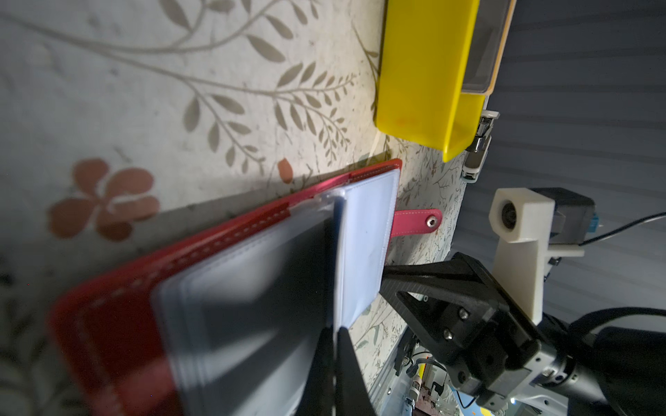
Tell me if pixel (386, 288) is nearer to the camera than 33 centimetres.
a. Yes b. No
a. Yes

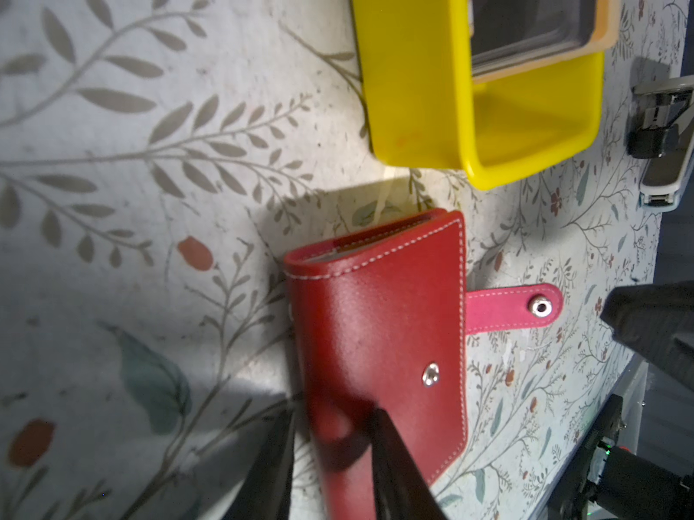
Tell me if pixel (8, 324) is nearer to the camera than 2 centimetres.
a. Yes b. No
b. No

